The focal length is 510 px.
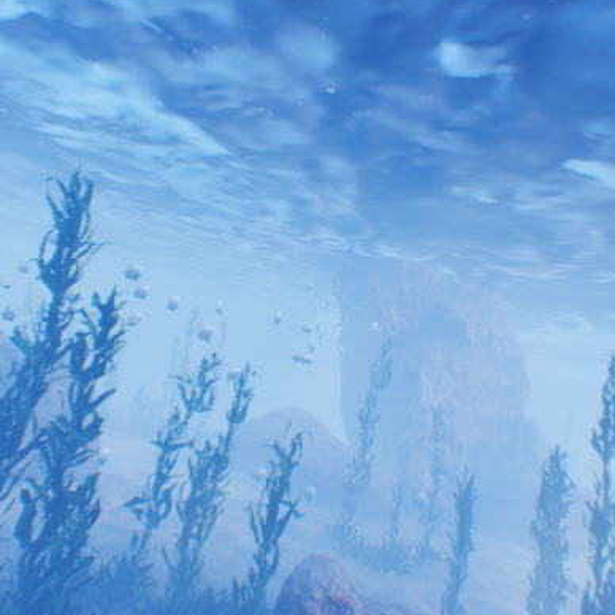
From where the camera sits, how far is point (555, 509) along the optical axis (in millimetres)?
12773

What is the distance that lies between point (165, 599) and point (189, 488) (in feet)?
35.7

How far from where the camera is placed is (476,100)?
37.9ft

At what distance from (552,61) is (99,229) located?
35423 mm

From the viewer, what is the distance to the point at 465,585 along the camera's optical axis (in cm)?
1727

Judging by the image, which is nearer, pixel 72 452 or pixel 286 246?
pixel 72 452

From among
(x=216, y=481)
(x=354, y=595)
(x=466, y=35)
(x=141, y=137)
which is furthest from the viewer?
(x=141, y=137)

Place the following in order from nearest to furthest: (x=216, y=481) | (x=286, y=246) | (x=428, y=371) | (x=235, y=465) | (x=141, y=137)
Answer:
1. (x=216, y=481)
2. (x=141, y=137)
3. (x=428, y=371)
4. (x=235, y=465)
5. (x=286, y=246)

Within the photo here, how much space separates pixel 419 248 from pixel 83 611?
745 inches

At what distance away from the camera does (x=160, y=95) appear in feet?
50.6

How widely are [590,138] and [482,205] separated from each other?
18.9 ft

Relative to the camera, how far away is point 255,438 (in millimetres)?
26602

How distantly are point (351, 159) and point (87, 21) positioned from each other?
26.8ft

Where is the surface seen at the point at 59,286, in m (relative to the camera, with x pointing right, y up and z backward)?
(-4.70, 0.46, -10.25)

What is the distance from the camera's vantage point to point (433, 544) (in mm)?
21309

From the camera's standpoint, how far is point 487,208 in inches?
697

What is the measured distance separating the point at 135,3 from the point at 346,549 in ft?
58.4

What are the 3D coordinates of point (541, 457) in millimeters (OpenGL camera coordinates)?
(13429, -8451, -28445)

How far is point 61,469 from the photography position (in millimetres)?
9892

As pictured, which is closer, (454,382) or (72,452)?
(72,452)

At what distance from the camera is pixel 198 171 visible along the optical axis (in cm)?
2127

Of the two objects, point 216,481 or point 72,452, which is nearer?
point 72,452

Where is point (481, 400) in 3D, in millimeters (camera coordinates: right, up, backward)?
(9590, -4982, -27364)
